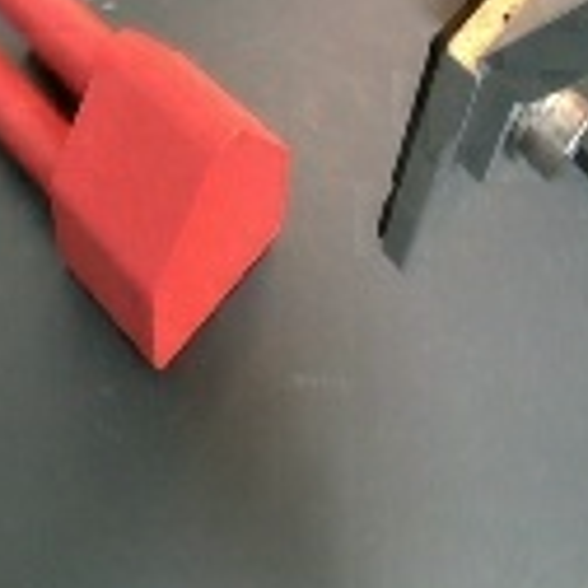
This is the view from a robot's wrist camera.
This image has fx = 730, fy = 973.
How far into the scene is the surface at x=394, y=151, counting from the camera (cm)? Approx. 24.8 cm
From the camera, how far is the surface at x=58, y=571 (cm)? Approx. 17.6 cm
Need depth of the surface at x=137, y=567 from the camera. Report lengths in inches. Approx. 7.1 in
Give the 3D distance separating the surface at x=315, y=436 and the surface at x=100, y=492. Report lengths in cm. Approx. 5.8 cm
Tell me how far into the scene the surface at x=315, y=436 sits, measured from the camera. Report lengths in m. Approx. 0.203 m
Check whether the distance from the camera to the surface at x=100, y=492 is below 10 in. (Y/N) Y
